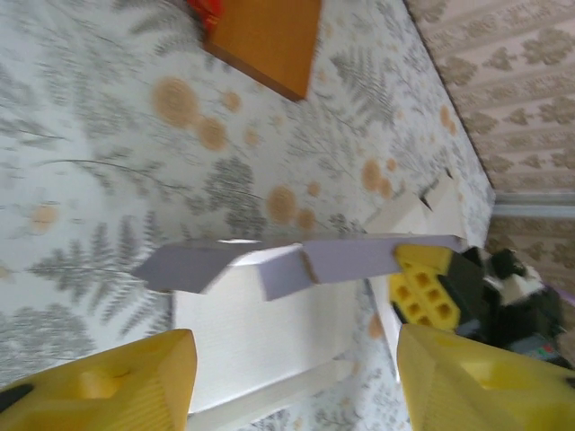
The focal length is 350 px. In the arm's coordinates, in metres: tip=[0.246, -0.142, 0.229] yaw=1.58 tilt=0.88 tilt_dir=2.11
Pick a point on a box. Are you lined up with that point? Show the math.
Box: pixel (269, 332)
Where the gripper would land if lowered straight down: (76, 257)
Gap right in the image ≈ 0.178 m
Gap up in the image ≈ -0.105 m
Image right, in the arm's axes = (cos(yaw), sin(yaw)) = (cos(1.58), sin(1.58)) = (-0.009, 1.000)
Image up, in the arm's axes = (-sin(yaw), cos(yaw)) = (-1.000, -0.009)
Move = gap right · image right + gap up · image up = 0.178 · (-0.009, 1.000) + (-0.105) · (-1.000, -0.009) = (0.103, 0.179) m
Goal = tip + move = (0.246, -0.142) + (0.103, 0.179) = (0.349, 0.037) m
Length of the move = √(0.103² + 0.179²) = 0.207 m
Lined up (within 0.02 m)? 0.207 ≥ 0.02, so no
